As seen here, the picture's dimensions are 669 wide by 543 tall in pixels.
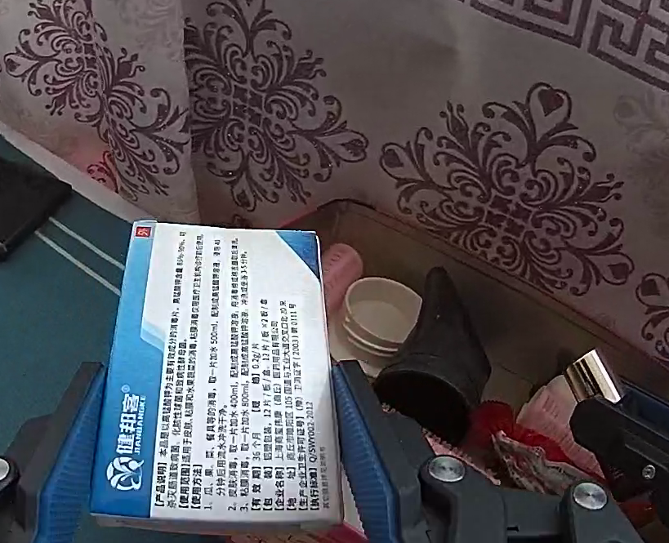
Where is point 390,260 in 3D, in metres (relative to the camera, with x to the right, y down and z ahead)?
(0.033, -0.006, 0.295)

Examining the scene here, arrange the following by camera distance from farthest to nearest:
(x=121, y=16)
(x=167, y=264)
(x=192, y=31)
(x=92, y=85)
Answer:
(x=92, y=85)
(x=192, y=31)
(x=121, y=16)
(x=167, y=264)

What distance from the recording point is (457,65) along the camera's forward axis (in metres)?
0.21

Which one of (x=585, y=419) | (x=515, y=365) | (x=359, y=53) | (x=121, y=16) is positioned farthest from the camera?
(x=515, y=365)

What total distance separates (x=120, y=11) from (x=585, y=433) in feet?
0.84

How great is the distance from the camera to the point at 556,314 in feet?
0.87

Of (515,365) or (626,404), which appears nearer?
(626,404)

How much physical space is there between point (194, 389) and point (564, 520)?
0.08 meters

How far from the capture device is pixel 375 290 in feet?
0.93

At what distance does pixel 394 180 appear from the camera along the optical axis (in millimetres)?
268

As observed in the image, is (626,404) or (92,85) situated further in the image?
(92,85)

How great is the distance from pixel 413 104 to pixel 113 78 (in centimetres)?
15.1

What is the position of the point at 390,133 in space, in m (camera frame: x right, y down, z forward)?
(0.031, -0.070, 0.252)

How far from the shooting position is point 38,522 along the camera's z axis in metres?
0.06

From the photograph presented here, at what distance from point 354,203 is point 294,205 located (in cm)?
4.0

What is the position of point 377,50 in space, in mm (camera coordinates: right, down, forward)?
(24, -102, 219)

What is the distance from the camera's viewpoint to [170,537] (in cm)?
17.7

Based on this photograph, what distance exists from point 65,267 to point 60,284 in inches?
0.55

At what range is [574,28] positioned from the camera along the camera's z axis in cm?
16.4

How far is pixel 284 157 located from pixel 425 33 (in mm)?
115

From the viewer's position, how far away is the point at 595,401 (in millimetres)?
159

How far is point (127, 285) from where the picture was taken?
0.396 ft
